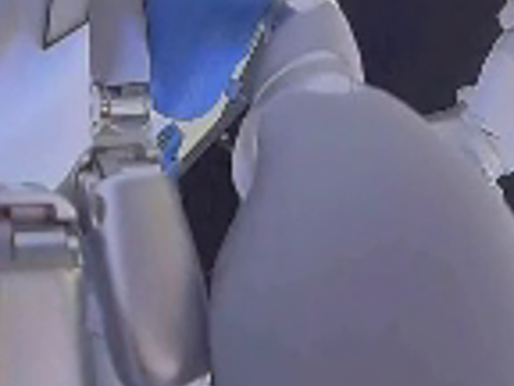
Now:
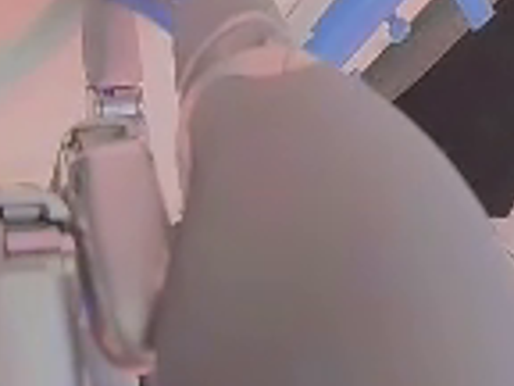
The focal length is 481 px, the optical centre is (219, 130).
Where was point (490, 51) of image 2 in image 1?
out of view
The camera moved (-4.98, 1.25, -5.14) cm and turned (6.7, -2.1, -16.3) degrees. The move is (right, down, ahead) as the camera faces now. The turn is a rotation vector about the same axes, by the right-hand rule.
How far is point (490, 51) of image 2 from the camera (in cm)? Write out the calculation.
Same point in image 1: out of view, so can't triangulate
Depth by eye ≈ 74.8 cm
